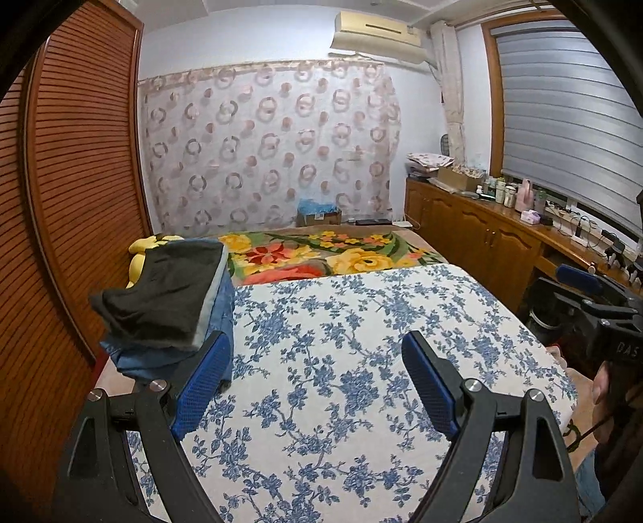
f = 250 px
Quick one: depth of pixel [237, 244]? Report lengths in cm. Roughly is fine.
133
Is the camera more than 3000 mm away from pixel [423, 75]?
Nope
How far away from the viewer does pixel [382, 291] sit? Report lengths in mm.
453
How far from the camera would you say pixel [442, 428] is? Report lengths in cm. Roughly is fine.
6
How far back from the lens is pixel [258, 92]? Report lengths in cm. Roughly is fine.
156
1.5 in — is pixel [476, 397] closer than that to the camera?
Nope
